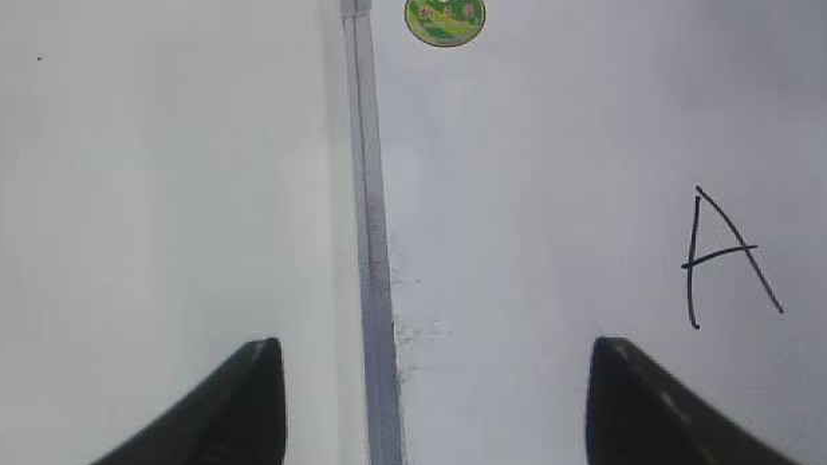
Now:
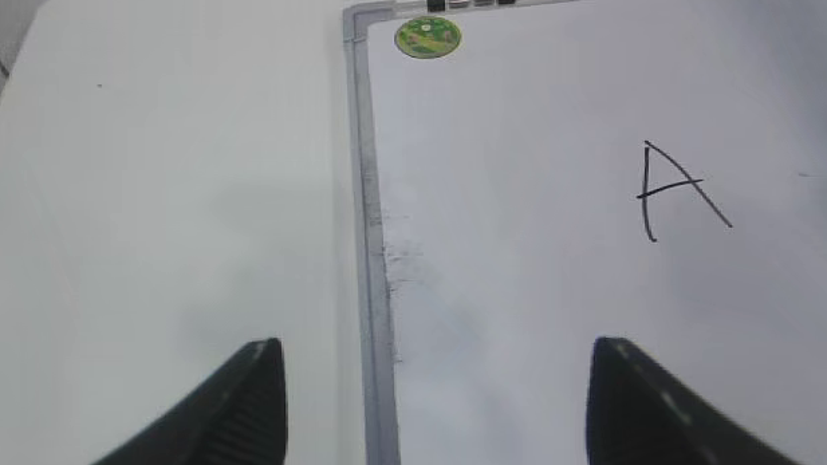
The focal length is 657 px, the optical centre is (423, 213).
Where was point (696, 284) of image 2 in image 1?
[737, 387]
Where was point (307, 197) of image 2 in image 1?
[303, 245]
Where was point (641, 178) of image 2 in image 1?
[688, 241]
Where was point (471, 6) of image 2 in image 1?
out of view
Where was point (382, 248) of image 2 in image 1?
[391, 324]
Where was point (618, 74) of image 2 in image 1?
[671, 85]
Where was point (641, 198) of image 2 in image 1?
[686, 269]
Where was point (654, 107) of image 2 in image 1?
[710, 138]
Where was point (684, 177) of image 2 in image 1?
[736, 241]
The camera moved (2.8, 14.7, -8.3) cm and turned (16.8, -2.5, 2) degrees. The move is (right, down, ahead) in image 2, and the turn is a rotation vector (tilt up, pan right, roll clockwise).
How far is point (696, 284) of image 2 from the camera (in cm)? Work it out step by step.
Same point in image 1: (737, 387)
Lens distortion: small
With the camera's turn undone = (737, 387) rotated by (-16.8, 2.5, -2) degrees = (829, 611)
Parallax in y = 611 − 284 = 327 px
Pixels from centre = 611 − 213 = 398 px
Depth = (focal length × move down − pixels from centre × move ahead) / parallax = (657 × 14.7 − 398 × (-8.3)) / 327 = (9657.9 − (-3303.4)) / 327 = 12961.3 / 327 = 39.6 cm
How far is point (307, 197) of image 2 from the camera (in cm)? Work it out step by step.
Same point in image 1: (303, 245)
Lens distortion: small
With the camera's turn undone = (303, 245) rotated by (-16.8, 2.5, -2) degrees = (331, 450)
Parallax in y = 450 − 197 = 253 px
Pixels from centre = 450 − 213 = 237 px
Depth = (focal length × move down − pixels from centre × move ahead) / parallax = (657 × 14.7 − 237 × (-8.3)) / 253 = (9657.9 − (-1967.1)) / 253 = 11625 / 253 = 45.9 cm
